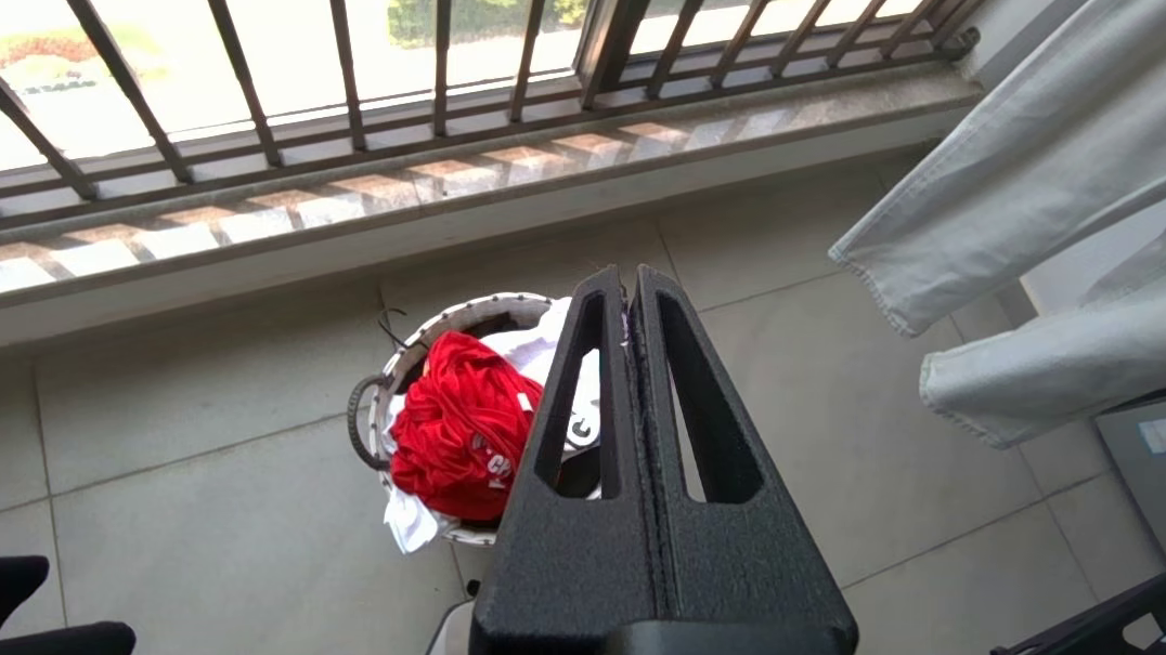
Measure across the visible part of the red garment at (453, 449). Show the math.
Actual size ≈ 23.4 cm
Edge pixels: (434, 509), (487, 347)
Size in the image = √((487 - 434)² + (509 - 347)²) = 170 px
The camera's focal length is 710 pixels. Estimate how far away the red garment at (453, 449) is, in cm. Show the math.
Depth = focal length · actual size / size in the image = 710 · 23.4 / 170 = 97.7 cm
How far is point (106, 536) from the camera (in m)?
1.193
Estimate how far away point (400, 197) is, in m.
1.194
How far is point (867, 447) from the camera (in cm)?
150.7
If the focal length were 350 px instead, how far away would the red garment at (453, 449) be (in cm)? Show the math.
Depth = focal length · actual size / size in the image = 350 · 23.4 / 170 = 48.2 cm
